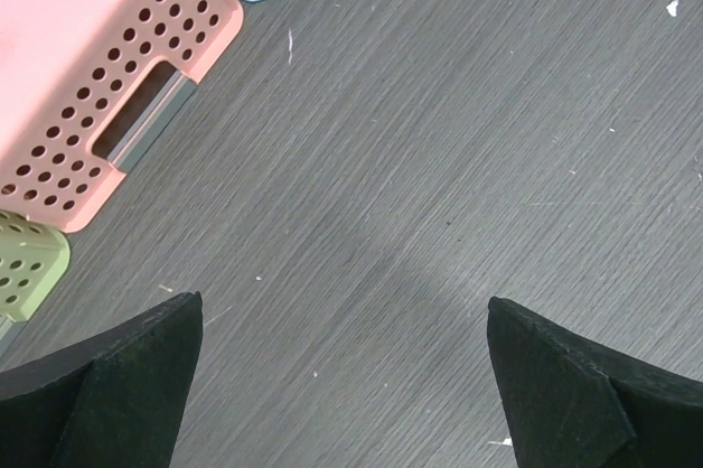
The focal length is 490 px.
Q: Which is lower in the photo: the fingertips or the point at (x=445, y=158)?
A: The fingertips.
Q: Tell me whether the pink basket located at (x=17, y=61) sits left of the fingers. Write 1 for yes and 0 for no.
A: 1
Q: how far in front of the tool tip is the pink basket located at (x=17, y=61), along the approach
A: 171 millimetres.
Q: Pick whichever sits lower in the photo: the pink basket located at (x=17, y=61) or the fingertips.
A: The fingertips.
